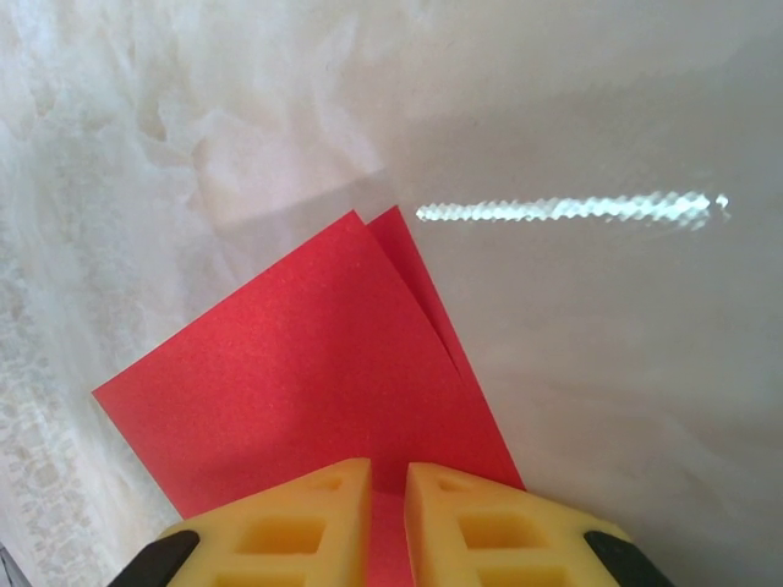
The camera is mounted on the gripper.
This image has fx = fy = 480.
Is the red sheet seen at (322, 366) rightward of where the gripper currently is?
Answer:
No.
How far is the red sheet seen at (322, 366) beyond where the jaws currently end, along the gripper axis?
Answer:
11 millimetres.
To aim straight at the red sheet seen at (322, 366), how far up or down in the gripper's own frame should the gripper travel?
Answer:
19 millimetres up.
